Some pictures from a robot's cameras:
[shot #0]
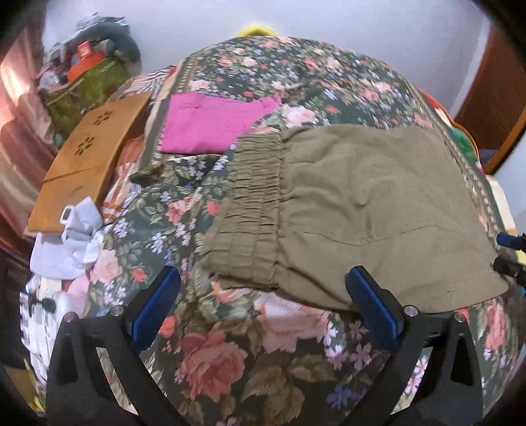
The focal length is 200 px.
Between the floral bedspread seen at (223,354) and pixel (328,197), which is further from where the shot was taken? Pixel (328,197)
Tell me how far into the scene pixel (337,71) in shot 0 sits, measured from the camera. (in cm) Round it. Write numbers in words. Forty-seven centimetres
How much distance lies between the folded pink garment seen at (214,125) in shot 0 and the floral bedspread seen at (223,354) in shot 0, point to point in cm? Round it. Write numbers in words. Thirty-six centimetres
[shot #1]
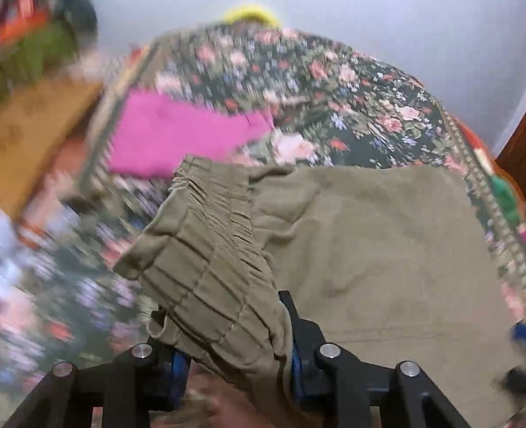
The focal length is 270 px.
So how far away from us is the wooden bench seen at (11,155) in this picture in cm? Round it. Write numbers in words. Thirty-four centimetres
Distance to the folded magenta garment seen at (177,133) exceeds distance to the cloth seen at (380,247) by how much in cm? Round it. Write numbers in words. Eighteen centimetres
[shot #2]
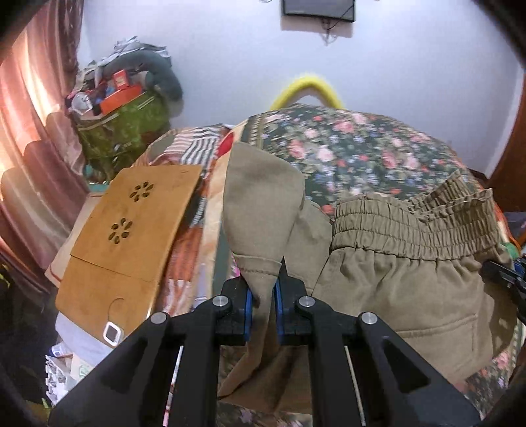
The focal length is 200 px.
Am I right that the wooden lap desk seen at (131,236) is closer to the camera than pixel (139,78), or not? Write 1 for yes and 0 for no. 1
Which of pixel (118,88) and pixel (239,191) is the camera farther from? Pixel (118,88)
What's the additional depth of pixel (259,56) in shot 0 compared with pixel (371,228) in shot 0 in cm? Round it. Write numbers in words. Thirty-five centimetres
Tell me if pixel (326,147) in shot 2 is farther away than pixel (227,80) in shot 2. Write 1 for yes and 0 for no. 0
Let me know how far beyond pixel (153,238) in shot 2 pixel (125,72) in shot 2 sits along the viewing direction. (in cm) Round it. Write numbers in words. Thirty-six centimetres
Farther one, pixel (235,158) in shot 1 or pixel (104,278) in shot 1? Pixel (235,158) in shot 1
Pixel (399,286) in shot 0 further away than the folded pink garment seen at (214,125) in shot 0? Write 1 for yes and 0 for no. 0
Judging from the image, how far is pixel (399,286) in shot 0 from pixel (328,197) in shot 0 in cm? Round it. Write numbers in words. Nine centimetres
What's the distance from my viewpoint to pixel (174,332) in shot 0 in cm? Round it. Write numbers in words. Fourteen centimetres
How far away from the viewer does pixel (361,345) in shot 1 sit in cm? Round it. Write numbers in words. Thirteen centimetres
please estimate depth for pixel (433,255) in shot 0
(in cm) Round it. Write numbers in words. Ten centimetres
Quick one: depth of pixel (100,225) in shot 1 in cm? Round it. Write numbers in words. Twenty-six centimetres
